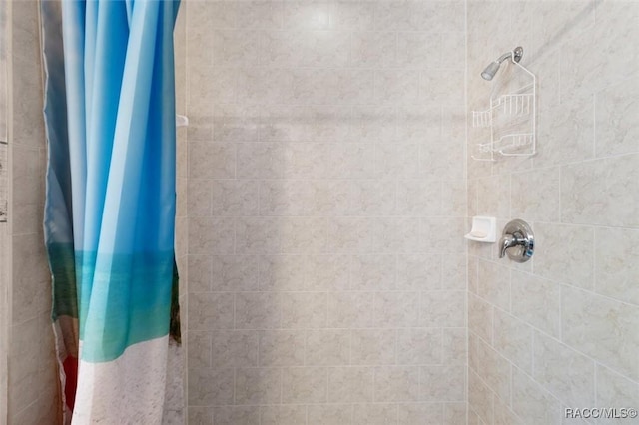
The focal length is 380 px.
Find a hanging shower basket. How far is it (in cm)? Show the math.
Location: (508, 115)
Edges: (495, 160), (521, 48)
Span in pixels = sqrt((521 - 495)^2 + (160 - 48)^2) = 115 px
True span: about 44.9 cm
Distance = focal length * true span / span in pixels = 380 * 44.9 / 115 = 148.4 cm
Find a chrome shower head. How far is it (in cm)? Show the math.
Location: (498, 62)
Edges: (481, 77), (522, 48)
Span in pixels = sqrt((522 - 481)^2 + (77 - 48)^2) = 50 px
True span: about 18.6 cm
Distance = focal length * true span / span in pixels = 380 * 18.6 / 50 = 141.4 cm
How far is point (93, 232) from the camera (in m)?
1.031
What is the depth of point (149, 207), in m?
1.120
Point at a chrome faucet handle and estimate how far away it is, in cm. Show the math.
Location: (517, 241)
Edges: (516, 261), (518, 219)
Span in pixels = sqrt((518 - 516)^2 + (261 - 219)^2) = 42 px
True span: about 15.9 cm
Distance = focal length * true span / span in pixels = 380 * 15.9 / 42 = 143.9 cm
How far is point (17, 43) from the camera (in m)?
1.037
